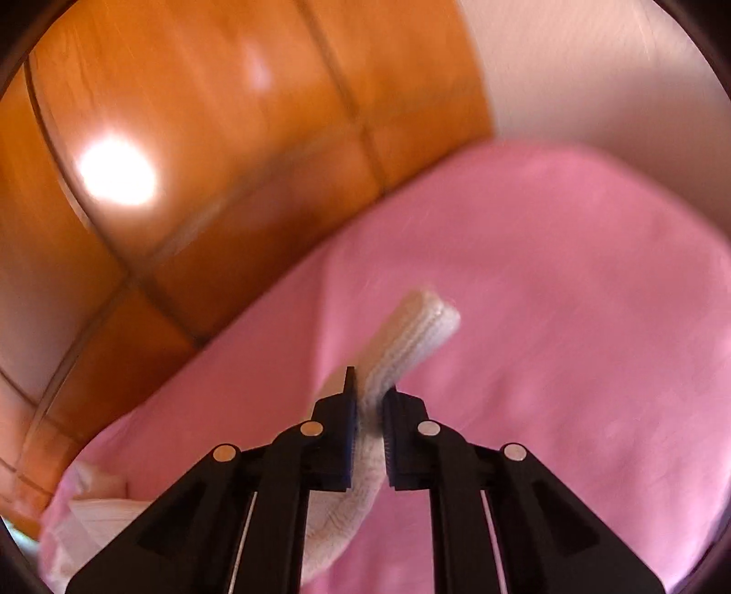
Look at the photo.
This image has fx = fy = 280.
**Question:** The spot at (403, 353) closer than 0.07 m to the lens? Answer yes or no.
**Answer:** No.

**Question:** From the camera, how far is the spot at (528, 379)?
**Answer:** Around 0.180 m.

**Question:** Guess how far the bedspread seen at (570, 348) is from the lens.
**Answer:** Around 0.180 m.

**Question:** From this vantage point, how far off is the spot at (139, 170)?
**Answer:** Around 0.247 m.

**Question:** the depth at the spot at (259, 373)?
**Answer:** Around 0.286 m.

